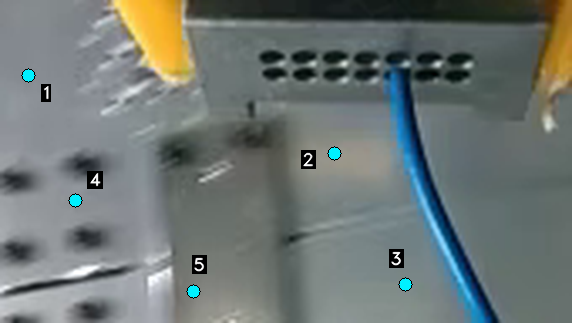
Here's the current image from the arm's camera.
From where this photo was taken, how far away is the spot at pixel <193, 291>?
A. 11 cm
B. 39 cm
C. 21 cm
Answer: B. 39 cm
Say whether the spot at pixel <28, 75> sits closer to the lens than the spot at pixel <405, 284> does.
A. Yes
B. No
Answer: B. No
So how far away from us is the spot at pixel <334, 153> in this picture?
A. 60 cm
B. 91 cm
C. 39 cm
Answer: C. 39 cm
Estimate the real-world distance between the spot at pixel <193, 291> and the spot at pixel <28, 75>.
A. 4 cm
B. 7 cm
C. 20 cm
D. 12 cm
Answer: D. 12 cm
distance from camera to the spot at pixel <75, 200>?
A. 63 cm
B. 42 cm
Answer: B. 42 cm
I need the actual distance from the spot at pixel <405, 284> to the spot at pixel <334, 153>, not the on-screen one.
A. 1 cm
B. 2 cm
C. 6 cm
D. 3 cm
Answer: C. 6 cm
